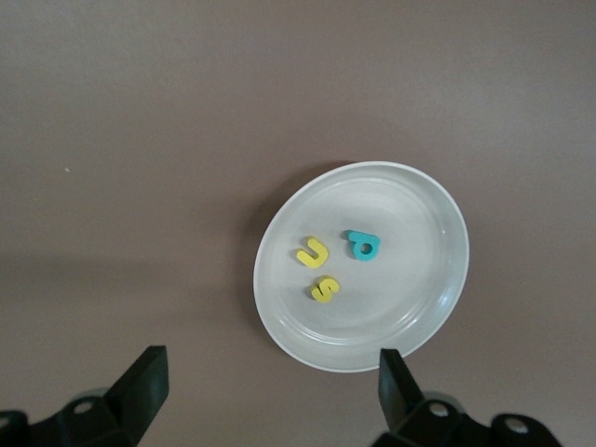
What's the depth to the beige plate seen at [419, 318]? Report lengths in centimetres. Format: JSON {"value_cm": 35.0}
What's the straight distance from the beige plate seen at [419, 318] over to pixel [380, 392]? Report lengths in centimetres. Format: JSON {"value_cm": 22.2}
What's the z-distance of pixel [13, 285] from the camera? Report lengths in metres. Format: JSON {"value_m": 0.279}
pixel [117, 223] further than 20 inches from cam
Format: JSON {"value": false}
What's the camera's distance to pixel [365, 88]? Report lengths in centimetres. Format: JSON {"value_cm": 29.3}
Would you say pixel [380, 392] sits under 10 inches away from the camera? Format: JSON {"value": true}
